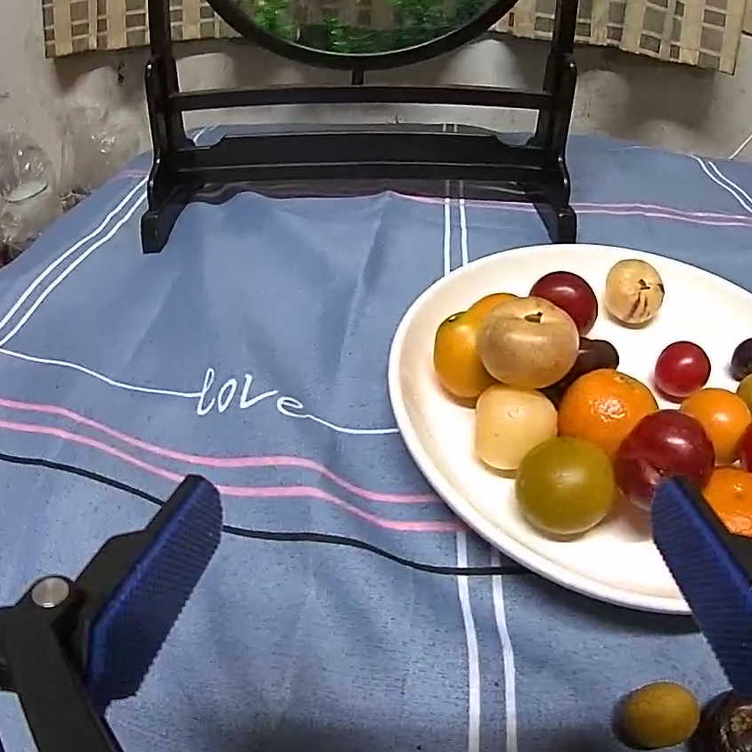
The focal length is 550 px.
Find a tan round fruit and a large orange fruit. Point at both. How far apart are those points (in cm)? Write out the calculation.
Tan round fruit: at (525, 339), depth: about 21.9 cm
Large orange fruit: at (604, 404), depth: about 22.1 cm
Offset in the image plane: about 4.4 cm
Depth offset = 22.1 - 21.9 = 0.2 cm
Distance = sqrt(offset in the image plane^2 + depth offset^2) = sqrt(4.4^2 + 0.2^2) = 4.4 cm
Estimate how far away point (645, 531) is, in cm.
21.0
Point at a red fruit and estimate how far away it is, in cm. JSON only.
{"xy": [668, 444], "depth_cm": 18.1}
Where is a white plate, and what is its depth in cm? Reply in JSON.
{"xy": [614, 565], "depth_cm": 19.5}
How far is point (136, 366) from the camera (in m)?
0.280
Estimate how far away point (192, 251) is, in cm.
38.4
